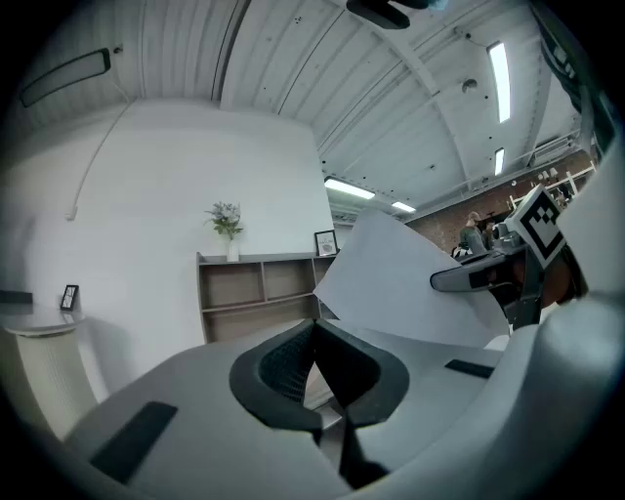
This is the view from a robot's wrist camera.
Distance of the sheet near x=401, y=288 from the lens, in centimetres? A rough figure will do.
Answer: 22
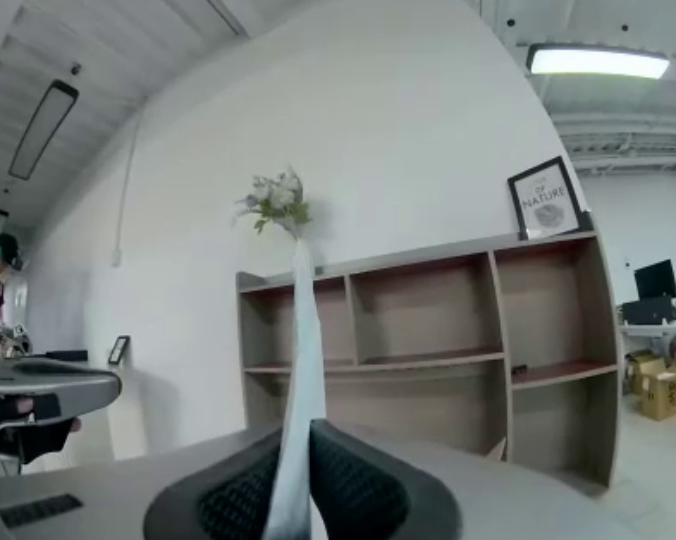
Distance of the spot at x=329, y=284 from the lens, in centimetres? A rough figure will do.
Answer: 73
